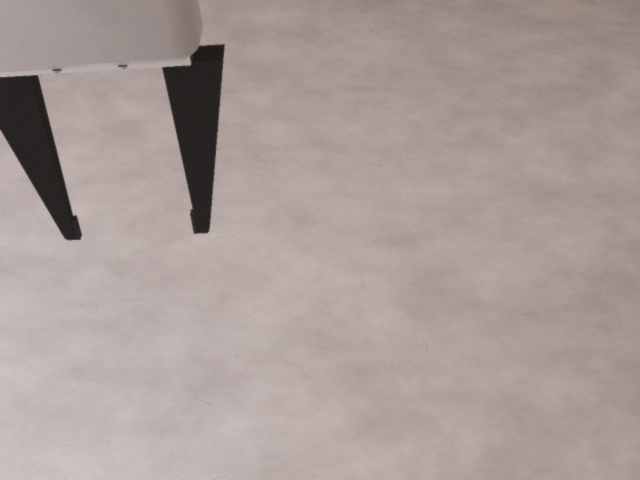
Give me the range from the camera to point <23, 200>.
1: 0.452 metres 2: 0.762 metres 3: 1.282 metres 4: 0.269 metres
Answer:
3
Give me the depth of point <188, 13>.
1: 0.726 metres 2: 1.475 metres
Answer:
1
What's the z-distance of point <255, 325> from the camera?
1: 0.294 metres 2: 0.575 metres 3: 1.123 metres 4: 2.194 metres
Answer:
3
